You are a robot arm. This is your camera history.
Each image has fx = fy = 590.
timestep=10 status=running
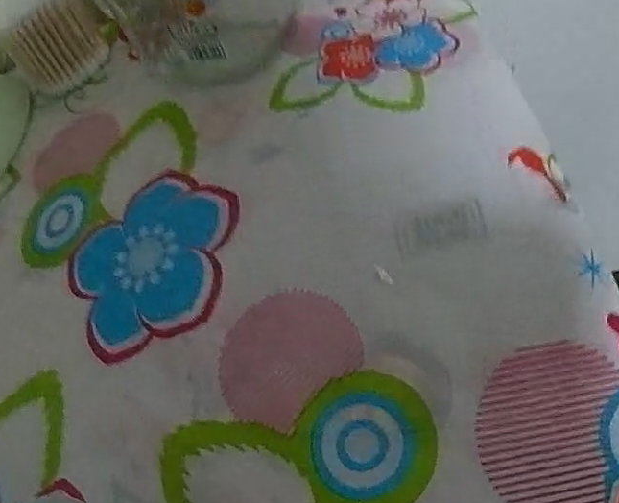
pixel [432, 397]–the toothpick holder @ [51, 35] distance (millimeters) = 303
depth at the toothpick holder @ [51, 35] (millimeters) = 323
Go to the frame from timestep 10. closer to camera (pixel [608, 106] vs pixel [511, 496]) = pixel [511, 496]
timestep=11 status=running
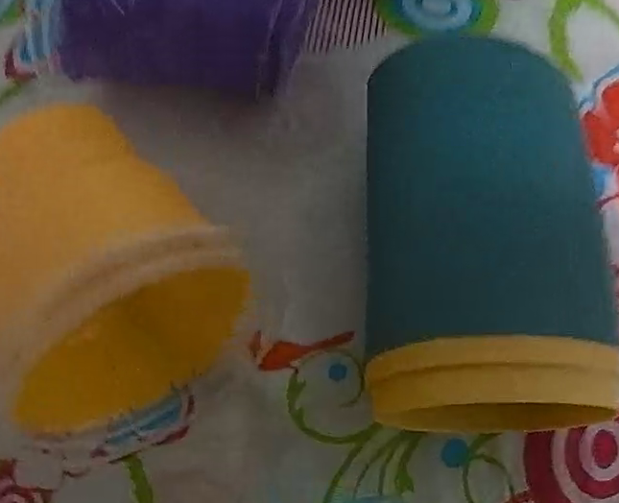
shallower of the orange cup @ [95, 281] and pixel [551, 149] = orange cup @ [95, 281]
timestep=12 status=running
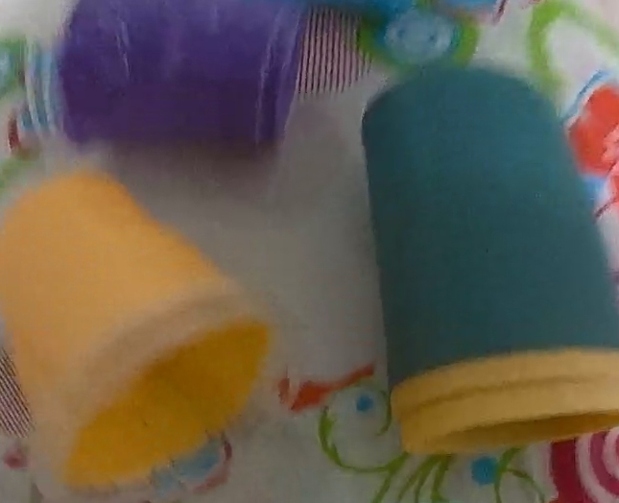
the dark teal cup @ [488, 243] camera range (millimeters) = 136
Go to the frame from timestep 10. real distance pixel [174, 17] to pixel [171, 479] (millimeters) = 204
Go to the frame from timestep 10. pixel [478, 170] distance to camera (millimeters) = 238
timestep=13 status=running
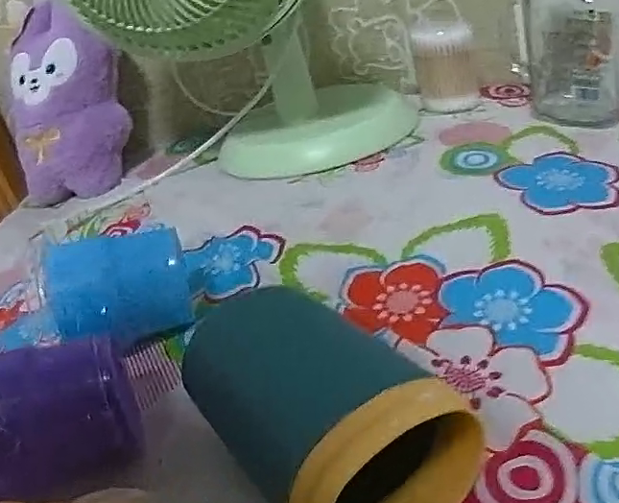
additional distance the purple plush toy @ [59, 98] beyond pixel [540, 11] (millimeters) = 117
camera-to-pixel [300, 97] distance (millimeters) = 491
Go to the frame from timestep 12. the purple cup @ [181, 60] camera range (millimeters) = 173
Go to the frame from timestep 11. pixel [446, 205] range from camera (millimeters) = 134
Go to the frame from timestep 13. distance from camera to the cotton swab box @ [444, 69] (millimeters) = 490
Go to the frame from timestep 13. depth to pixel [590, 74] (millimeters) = 403
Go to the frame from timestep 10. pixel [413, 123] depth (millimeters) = 260
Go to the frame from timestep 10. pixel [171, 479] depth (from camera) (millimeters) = 198
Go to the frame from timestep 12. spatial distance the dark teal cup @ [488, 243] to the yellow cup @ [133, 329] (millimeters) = 82
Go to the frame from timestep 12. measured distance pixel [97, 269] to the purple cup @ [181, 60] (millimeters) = 76
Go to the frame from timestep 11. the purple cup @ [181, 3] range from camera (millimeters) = 162
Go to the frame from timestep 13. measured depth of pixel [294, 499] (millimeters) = 148
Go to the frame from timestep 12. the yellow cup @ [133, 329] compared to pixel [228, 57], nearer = yellow cup @ [133, 329]
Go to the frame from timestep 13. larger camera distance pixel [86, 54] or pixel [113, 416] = pixel [86, 54]
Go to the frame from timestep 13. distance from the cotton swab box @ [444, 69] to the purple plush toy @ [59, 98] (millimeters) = 348
